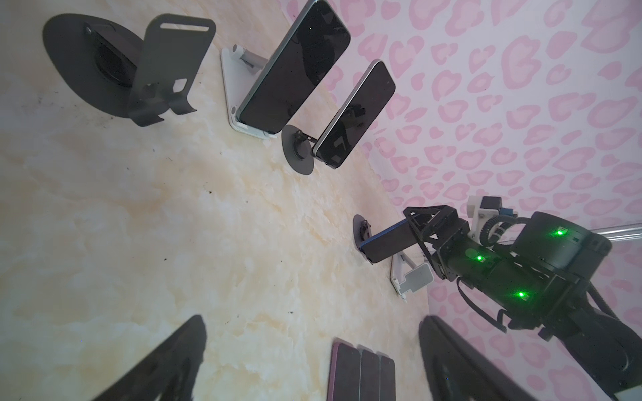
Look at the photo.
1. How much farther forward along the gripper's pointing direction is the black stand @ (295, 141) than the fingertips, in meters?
0.319 meters from the fingertips.
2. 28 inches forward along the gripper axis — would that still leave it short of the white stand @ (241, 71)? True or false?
false
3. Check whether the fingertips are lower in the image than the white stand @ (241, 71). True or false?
True.
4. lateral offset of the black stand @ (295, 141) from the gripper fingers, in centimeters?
2.4 centimeters left to line up with the black stand @ (295, 141).
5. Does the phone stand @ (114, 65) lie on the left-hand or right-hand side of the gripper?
Left for the phone stand @ (114, 65).
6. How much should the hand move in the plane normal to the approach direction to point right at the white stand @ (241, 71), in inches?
The alignment correction needed for the white stand @ (241, 71) in the gripper's own frame is 3.7 inches left and 3.8 inches up.
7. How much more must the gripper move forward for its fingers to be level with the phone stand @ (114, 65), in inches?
I'd say 6.2 inches.
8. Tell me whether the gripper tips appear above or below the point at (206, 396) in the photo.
The gripper tips appear above the point at (206, 396) in the photo.
